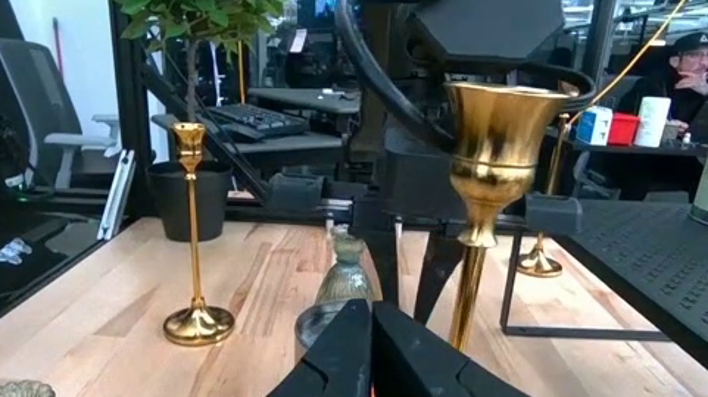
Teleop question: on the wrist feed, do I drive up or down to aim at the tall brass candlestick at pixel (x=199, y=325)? down
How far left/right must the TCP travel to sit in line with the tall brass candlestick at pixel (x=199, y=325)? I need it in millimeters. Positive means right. -137
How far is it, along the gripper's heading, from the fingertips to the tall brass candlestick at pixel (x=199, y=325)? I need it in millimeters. 297
